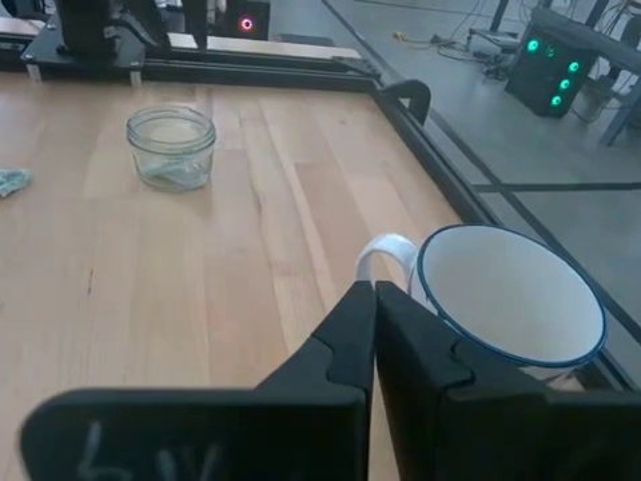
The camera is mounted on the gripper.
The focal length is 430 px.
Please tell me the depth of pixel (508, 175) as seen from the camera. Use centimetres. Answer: 245.3 cm.
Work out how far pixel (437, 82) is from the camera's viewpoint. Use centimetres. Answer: That's 350.2 cm.
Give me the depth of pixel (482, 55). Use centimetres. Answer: It's roughly 380.0 cm from the lens.
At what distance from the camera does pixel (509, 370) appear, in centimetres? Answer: The camera is 6.2 cm from pixel (509, 370).
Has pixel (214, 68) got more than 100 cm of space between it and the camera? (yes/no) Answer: no
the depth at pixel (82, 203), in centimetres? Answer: Pixel (82, 203) sits about 35.3 cm away.
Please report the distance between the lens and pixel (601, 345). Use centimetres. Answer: 17.4 cm or so.
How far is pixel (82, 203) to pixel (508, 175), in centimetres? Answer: 247.8 cm or so.
